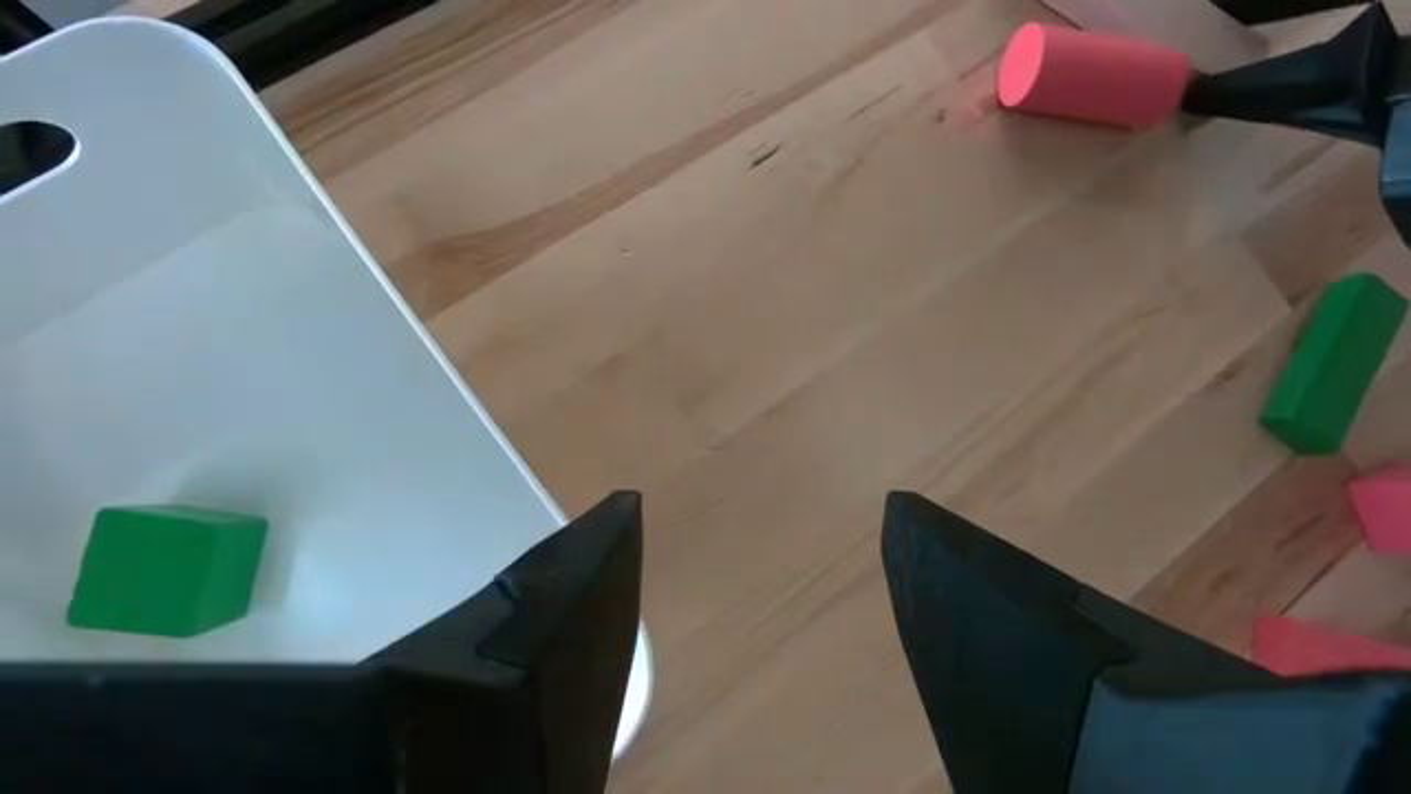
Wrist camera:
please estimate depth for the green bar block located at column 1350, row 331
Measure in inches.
11.0 in
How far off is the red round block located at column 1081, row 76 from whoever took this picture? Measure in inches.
10.4 in
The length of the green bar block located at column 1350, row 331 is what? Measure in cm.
7.8 cm
